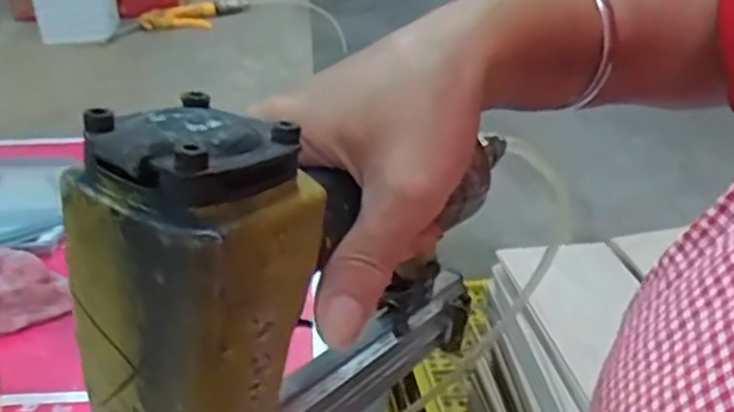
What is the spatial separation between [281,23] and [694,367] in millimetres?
1113

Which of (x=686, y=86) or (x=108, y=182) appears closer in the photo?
(x=108, y=182)

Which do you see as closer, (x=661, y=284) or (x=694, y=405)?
(x=694, y=405)

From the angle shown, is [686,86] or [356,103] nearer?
[356,103]

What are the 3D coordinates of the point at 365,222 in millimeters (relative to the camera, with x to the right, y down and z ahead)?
(-1, 6, 248)

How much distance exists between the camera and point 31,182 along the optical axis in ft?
2.280

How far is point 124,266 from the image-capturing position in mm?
183

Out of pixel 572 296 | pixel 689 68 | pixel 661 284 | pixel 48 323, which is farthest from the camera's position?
pixel 572 296

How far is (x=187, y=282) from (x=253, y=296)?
0.080 feet

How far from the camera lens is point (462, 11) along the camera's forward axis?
0.915 feet

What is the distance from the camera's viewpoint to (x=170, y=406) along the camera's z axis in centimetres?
19.5

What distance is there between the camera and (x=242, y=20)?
1216mm

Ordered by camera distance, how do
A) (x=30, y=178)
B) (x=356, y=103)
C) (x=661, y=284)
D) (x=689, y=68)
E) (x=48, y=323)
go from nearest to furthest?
(x=661, y=284) → (x=356, y=103) → (x=689, y=68) → (x=48, y=323) → (x=30, y=178)

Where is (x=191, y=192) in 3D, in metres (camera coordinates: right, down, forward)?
(-0.043, -0.003, 0.174)

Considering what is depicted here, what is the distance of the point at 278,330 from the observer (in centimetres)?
20.7

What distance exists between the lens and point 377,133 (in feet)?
0.805

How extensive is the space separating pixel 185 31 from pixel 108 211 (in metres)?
1.048

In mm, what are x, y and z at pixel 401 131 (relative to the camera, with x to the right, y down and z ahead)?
(12, -25, 249)

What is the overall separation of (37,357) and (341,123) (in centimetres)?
38.5

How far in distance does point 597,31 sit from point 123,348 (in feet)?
0.754

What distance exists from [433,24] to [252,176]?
122 mm

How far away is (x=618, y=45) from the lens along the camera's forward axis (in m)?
0.315

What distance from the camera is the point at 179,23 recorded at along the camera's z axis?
1.191 m
